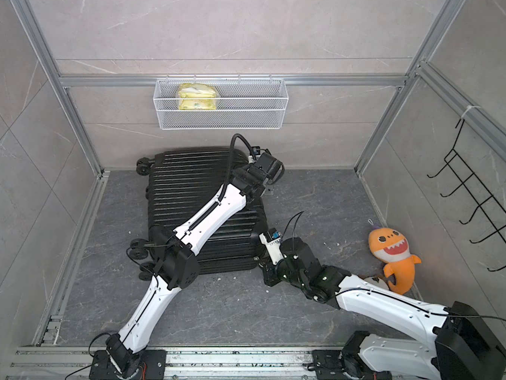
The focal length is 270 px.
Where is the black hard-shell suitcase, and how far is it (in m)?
(237, 245), 0.784 m
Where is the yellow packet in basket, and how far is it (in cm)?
(191, 97), 89.0 cm
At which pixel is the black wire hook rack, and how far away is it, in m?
(478, 212), 0.703 m
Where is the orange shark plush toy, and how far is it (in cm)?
(389, 246), 90.1 cm
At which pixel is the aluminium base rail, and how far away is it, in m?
(215, 374), 0.744 m
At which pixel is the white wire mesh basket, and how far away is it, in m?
(239, 103), 0.914 m
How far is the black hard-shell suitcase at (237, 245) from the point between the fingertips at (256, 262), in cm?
10.5
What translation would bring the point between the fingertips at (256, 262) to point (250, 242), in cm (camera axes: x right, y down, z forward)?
-2.4, -7.1, -5.4
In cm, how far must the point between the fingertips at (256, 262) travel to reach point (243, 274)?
10.8
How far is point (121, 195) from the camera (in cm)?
114.5
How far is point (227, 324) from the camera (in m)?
0.827
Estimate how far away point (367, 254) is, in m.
0.960
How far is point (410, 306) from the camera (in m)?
0.484
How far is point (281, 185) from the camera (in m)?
1.174
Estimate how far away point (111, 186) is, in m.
1.177
